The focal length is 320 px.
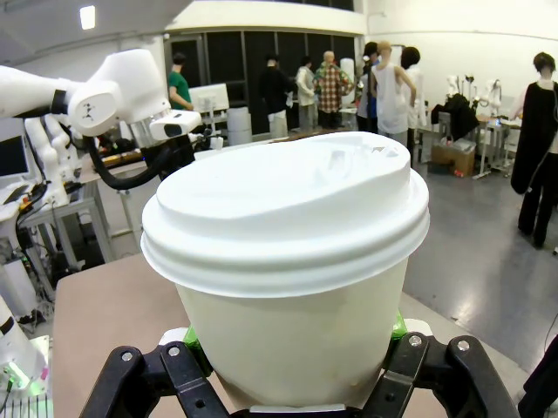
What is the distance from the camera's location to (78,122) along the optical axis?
42.3 cm

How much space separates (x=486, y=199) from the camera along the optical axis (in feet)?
10.13

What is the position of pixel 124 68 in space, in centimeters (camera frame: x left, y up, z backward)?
(24.8, 23.6, -42.8)

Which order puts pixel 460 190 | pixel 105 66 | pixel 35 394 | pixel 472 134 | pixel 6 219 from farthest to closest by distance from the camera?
pixel 472 134 > pixel 460 190 > pixel 6 219 > pixel 35 394 > pixel 105 66

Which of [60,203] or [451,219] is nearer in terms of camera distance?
[60,203]

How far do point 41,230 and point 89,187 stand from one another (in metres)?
0.66

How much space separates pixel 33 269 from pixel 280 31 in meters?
6.33

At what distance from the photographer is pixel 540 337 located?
1.31 meters

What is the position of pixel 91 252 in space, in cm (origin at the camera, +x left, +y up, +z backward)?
(161.1, -32.0, -238.1)

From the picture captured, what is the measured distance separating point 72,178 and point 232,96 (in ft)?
14.70

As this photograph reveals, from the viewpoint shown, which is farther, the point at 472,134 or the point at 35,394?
the point at 472,134

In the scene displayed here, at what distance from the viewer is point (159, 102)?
49.5 cm

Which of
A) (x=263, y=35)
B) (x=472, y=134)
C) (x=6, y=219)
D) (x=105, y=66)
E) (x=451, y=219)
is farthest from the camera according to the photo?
(x=263, y=35)

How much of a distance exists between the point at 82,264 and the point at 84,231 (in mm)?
591

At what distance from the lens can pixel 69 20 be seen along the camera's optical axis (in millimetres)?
3032

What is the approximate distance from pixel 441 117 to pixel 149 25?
16.418 ft

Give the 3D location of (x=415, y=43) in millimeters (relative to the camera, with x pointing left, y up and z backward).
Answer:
(-2948, 3738, -5723)

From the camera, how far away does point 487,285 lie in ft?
6.04

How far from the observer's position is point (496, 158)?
13.396 ft

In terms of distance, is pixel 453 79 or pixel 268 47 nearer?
pixel 453 79

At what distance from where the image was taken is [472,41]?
4.58 metres

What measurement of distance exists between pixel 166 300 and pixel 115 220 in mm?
2857

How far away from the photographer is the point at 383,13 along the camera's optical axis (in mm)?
6150
